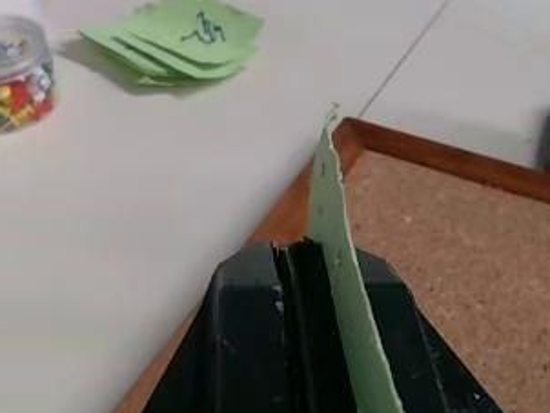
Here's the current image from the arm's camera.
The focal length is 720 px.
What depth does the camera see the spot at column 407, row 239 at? 30.5 centimetres.
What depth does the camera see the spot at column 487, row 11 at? 50.4 centimetres.
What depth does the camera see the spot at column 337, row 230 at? 8.3 centimetres.
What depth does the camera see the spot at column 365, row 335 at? 6.9 centimetres.
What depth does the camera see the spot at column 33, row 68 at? 36.8 centimetres.
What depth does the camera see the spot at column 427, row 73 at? 43.3 centimetres.
